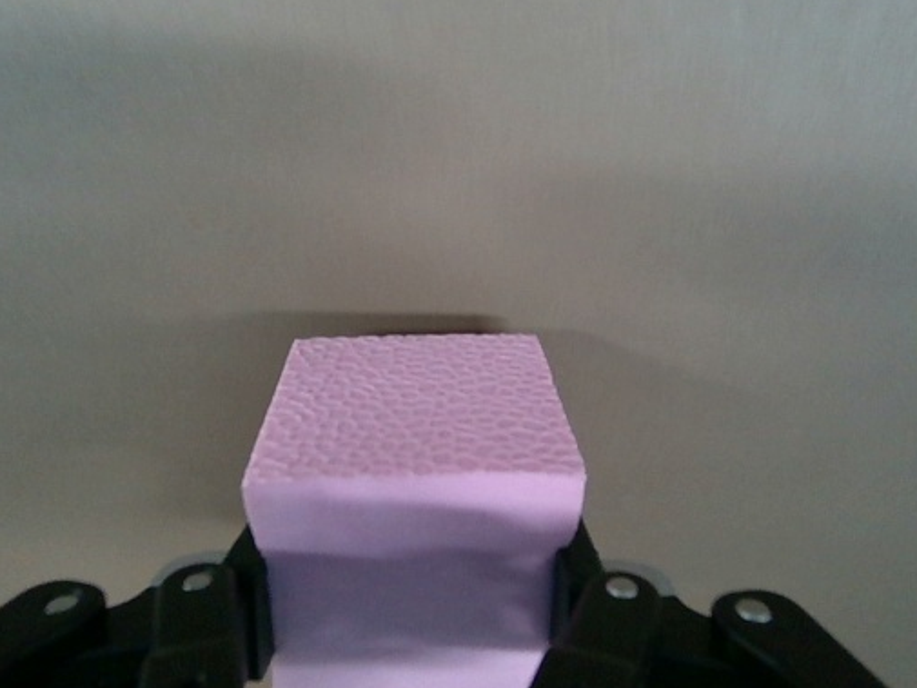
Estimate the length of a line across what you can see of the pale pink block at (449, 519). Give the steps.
Real size: about 5.5 cm
Edge pixels: (249, 519), (576, 519)
Size in the image = 576 - 249 = 327 px
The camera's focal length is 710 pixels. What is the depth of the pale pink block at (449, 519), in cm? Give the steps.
Depth = focal length * real size / size in the image = 710 * 5.5 / 327 = 11.9 cm
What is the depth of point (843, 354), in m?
0.191
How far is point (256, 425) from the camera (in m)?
0.201
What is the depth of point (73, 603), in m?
0.107
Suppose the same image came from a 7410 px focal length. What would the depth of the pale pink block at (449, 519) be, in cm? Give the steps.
Depth = focal length * real size / size in the image = 7410 * 5.5 / 327 = 124.6 cm
